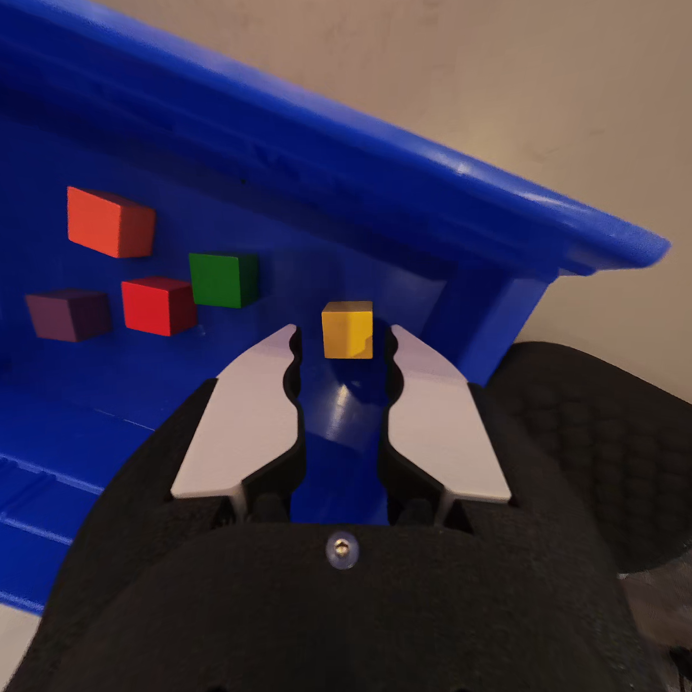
Determine whether pixel (643, 608) or pixel (644, 177) is closer to the camera. Pixel (644, 177)
between pixel (453, 432) and pixel (612, 47) which is further from camera Pixel (612, 47)
Tell me how much more distant pixel (12, 490) is than pixel (404, 58). (in metres) No need to be exact. About 0.03 metres
Find the distance between pixel (486, 377) and the camera. (in metres) No need to be exact. About 0.12 metres
